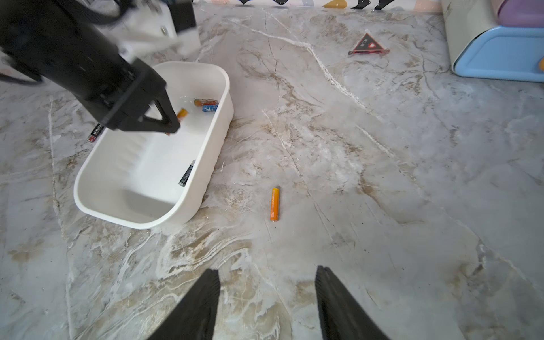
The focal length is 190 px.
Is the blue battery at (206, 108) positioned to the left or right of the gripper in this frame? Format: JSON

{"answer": "left"}

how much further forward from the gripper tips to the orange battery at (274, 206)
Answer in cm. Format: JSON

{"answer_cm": 14.9}

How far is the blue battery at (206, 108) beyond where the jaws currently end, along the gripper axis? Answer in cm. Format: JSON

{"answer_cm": 29.0}

